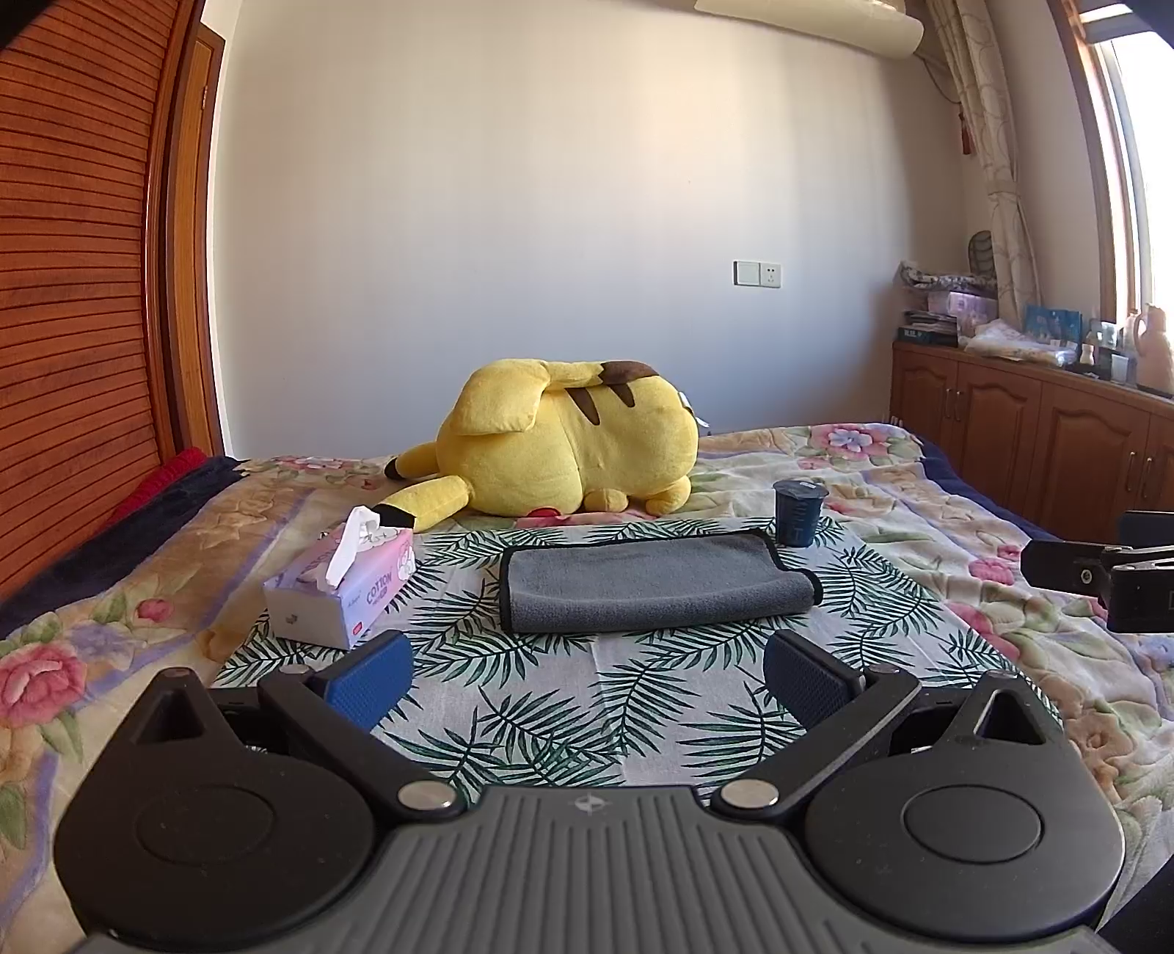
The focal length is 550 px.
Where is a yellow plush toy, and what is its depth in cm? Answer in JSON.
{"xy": [566, 448], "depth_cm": 74.9}
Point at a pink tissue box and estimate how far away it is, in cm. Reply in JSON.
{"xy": [343, 591], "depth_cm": 40.5}
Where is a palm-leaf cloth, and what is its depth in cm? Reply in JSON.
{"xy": [556, 703], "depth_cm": 36.3}
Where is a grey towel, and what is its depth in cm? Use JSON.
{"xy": [652, 582], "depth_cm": 51.8}
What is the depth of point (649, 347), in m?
1.717
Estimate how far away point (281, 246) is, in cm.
146.6
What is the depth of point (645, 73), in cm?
138.2
